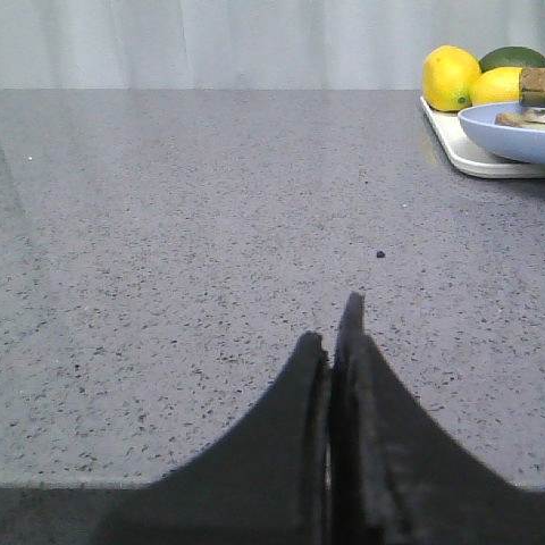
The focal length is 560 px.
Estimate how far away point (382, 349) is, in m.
0.262
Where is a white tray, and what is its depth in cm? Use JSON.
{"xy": [475, 161], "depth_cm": 47.7}
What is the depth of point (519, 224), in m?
0.380
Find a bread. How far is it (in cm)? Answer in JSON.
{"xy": [543, 85], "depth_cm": 44.0}
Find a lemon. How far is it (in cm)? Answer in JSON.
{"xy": [452, 68], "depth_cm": 60.1}
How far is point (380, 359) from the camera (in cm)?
10.5
